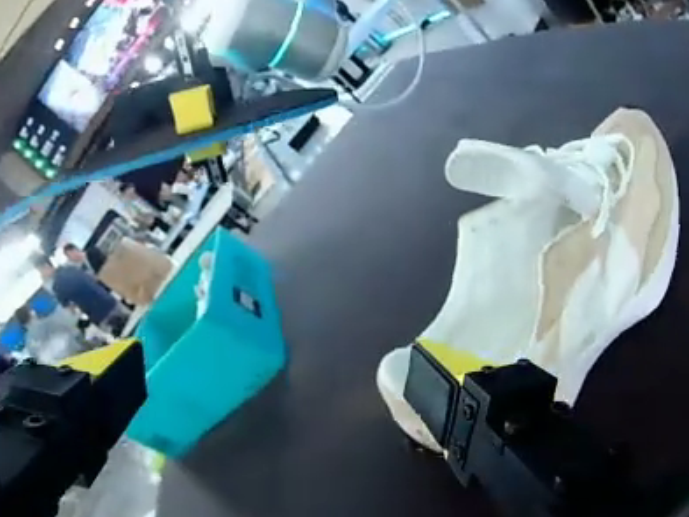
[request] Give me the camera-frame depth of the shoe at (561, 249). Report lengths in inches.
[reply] ~6.5 in
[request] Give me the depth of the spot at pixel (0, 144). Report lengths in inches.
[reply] ~166.5 in
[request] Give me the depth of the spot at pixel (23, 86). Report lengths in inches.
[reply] ~154.0 in
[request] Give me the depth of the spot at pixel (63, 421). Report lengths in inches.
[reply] ~2.1 in
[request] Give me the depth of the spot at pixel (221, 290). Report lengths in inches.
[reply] ~20.7 in
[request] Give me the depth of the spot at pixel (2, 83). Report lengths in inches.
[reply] ~139.9 in
